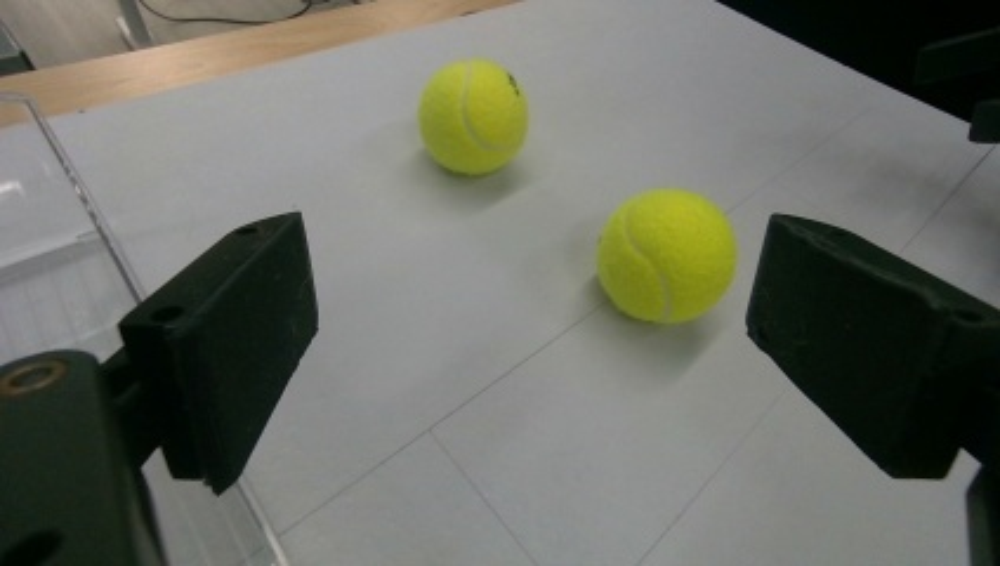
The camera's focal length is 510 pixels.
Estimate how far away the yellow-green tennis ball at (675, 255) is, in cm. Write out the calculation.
Actual size ~ 6.1 cm
Edge pixels: (597, 255), (734, 255)
Size in the image = 734 - 597 = 137 px
Depth = focal length * actual size / size in the image = 510 * 6.1 / 137 = 22.7 cm
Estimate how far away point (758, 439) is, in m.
0.234
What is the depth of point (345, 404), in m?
0.217
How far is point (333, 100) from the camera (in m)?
0.357
